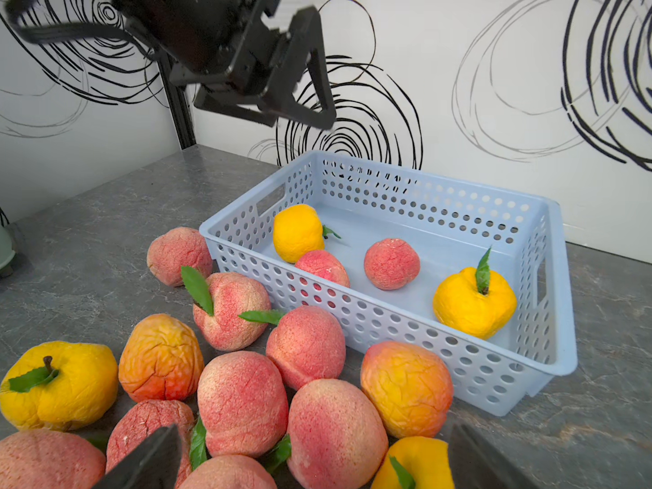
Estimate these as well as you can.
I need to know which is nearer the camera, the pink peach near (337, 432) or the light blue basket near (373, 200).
The pink peach.
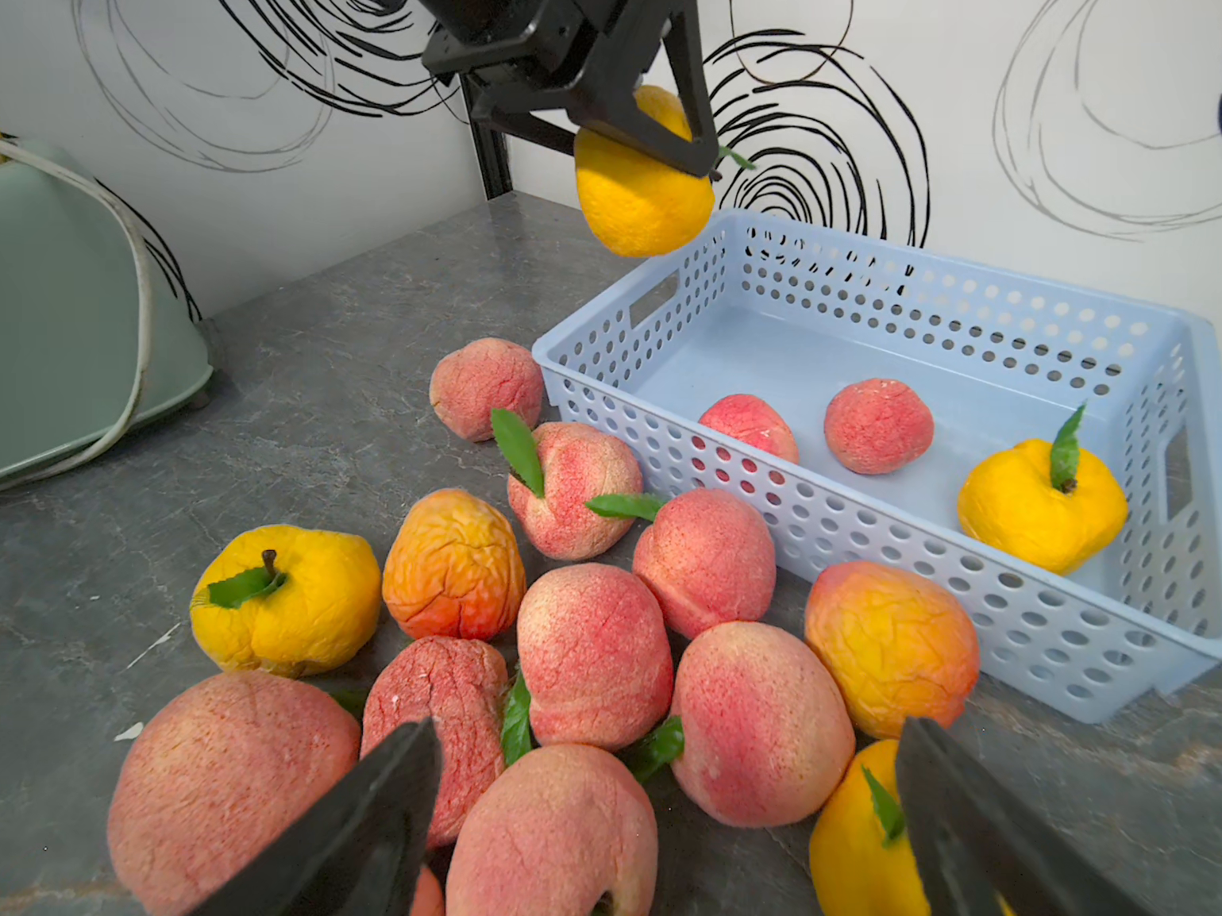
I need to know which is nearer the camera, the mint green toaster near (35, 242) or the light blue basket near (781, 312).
The mint green toaster.
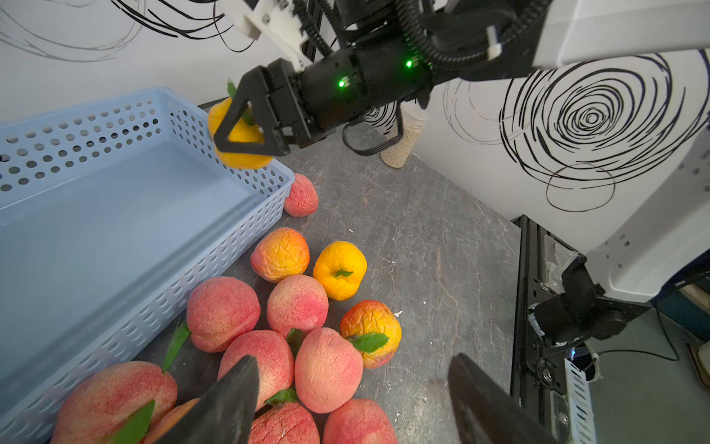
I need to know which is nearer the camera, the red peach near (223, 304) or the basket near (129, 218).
The red peach.
